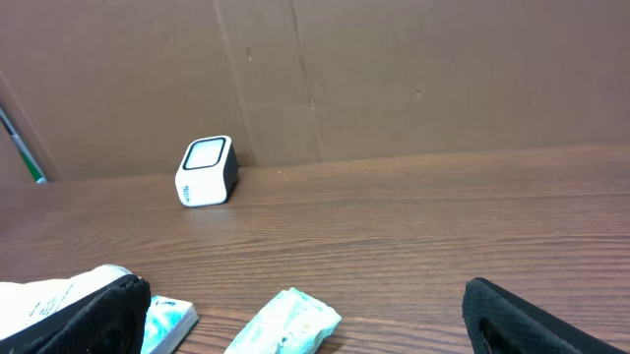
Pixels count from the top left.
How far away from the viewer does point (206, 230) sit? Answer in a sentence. The distance between the lens and point (206, 230) is 494 mm.
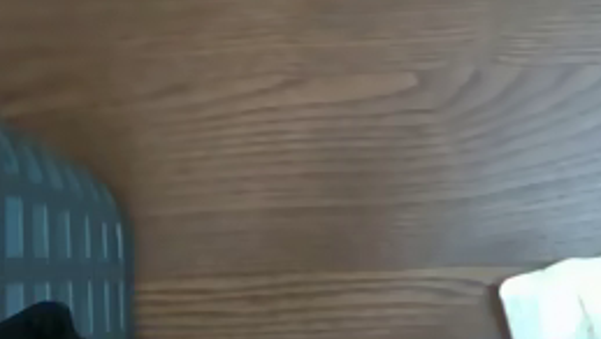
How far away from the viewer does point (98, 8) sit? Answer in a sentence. The distance between the lens and point (98, 8) is 535 mm.
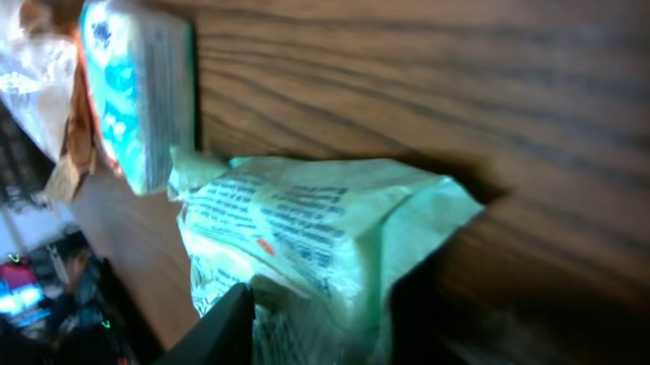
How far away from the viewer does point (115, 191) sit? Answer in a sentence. The distance between the lens and point (115, 191) is 325 mm.
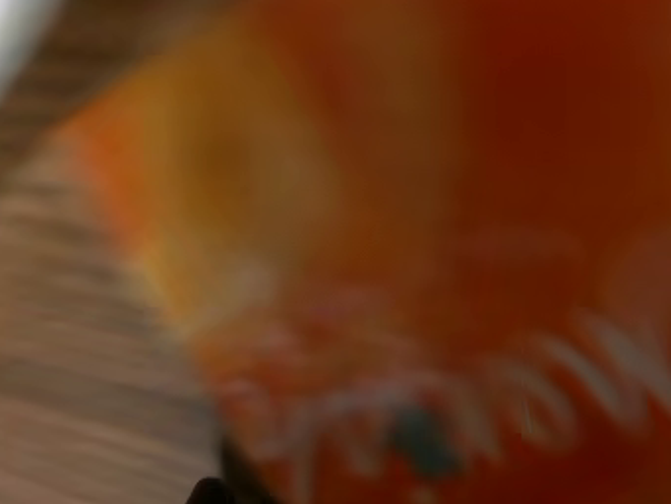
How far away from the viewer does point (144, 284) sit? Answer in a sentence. The distance between the lens and point (144, 284) is 88 mm.
